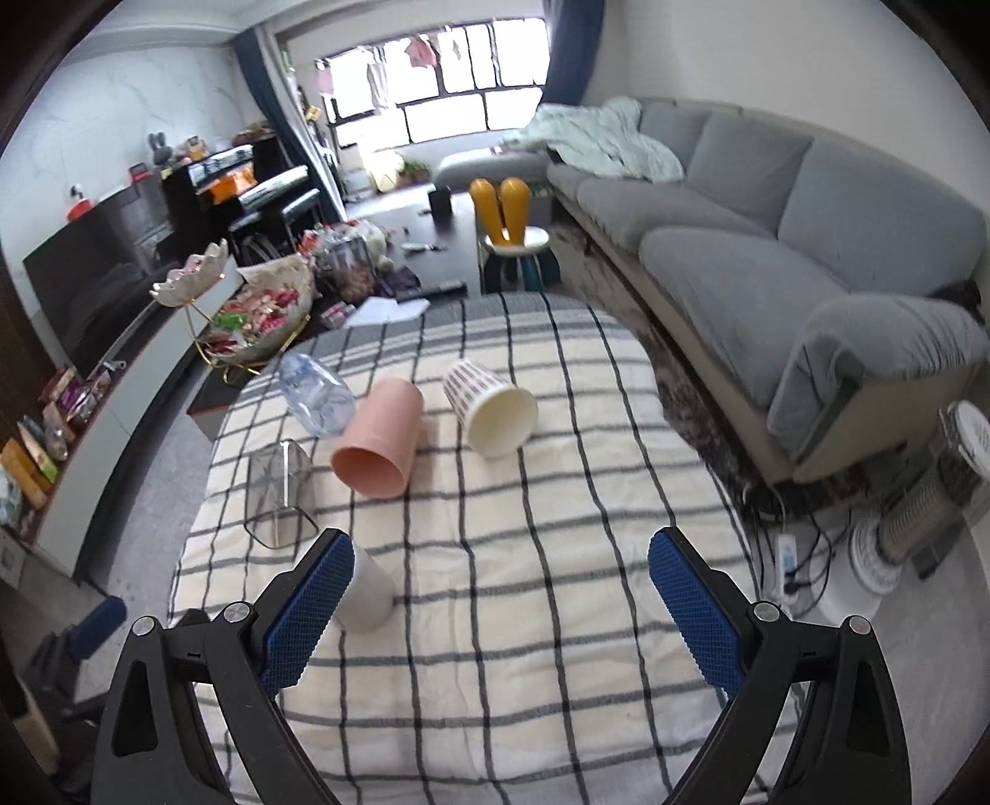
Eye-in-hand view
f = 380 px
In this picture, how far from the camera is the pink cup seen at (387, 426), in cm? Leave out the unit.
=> 32.4
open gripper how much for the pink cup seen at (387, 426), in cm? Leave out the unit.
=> 6.5
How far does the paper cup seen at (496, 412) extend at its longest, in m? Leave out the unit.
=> 0.096
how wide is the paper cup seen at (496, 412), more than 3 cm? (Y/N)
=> Y
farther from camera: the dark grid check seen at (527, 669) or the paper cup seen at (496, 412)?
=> paper cup
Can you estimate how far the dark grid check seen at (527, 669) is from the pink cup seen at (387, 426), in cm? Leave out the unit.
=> 22.9
